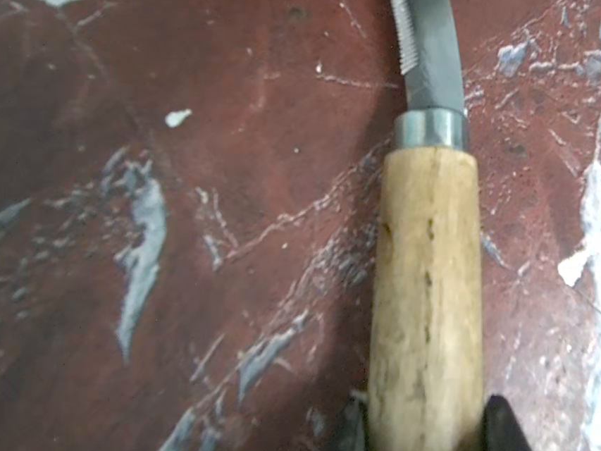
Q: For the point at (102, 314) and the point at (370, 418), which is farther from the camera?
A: The point at (102, 314)
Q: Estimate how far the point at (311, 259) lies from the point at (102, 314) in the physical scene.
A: About 4.3cm
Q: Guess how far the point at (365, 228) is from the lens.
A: About 11.3cm
